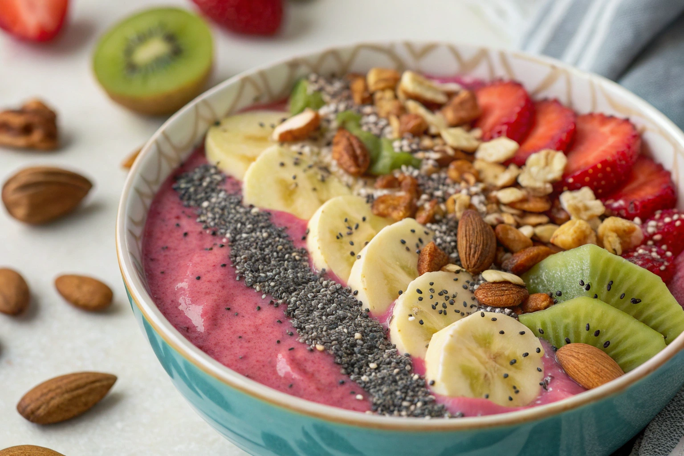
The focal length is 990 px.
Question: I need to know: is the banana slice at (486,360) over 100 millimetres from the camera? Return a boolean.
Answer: true

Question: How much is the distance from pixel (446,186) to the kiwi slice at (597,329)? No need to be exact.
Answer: 7 centimetres

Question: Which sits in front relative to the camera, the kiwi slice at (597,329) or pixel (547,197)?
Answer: the kiwi slice at (597,329)

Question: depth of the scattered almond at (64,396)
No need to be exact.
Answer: 29 centimetres

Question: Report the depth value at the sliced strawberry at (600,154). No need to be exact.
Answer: 30 centimetres

